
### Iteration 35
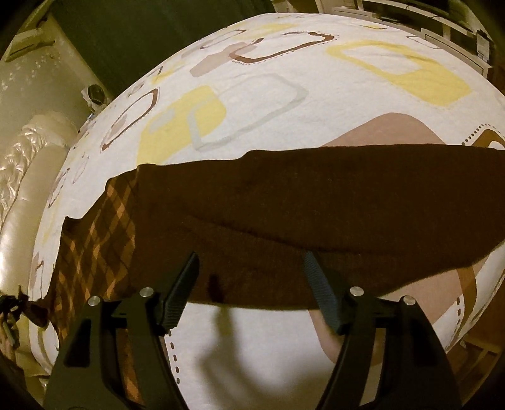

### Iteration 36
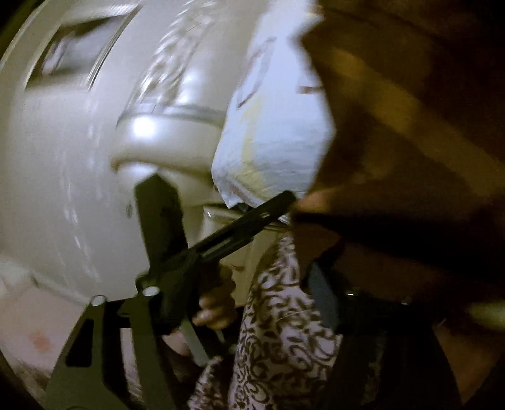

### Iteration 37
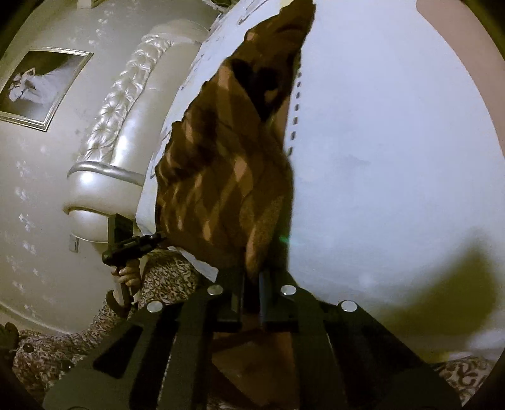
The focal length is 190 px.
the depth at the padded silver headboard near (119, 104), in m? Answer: Roughly 0.951 meters.
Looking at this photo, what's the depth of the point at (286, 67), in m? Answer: About 0.141 meters.
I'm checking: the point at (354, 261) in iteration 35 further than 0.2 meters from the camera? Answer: nope
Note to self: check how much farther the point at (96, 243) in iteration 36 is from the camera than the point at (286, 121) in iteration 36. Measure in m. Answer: Something like 0.775 meters.
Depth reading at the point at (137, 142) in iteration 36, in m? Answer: I'd estimate 0.718 meters.
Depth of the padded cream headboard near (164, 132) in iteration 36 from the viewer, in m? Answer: Its depth is about 0.721 meters.
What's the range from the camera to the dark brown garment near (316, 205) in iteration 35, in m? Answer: I'd estimate 0.133 meters.
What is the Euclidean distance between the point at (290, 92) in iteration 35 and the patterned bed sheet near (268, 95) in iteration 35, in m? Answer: Best guess: 0.029 meters.
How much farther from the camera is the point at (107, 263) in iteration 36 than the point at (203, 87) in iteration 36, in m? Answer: by 0.296 meters
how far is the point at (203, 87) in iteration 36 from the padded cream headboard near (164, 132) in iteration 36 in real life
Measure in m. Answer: About 0.259 meters apart.
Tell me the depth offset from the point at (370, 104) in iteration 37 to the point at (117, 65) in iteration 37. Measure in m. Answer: The point at (117, 65) in iteration 37 is farther by 0.866 meters.
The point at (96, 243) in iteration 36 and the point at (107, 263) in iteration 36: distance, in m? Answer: Around 0.157 meters.
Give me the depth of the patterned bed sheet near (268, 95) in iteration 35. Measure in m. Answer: The camera is 0.229 meters from the patterned bed sheet near (268, 95) in iteration 35.
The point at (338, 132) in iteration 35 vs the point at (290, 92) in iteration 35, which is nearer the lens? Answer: The nearer one is the point at (338, 132) in iteration 35.
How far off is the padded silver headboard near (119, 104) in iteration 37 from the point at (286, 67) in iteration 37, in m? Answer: Looks like 1.335 meters.
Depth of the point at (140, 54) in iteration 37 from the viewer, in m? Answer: The camera is 1.002 meters from the point at (140, 54) in iteration 37.
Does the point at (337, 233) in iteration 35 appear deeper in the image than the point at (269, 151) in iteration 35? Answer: nope
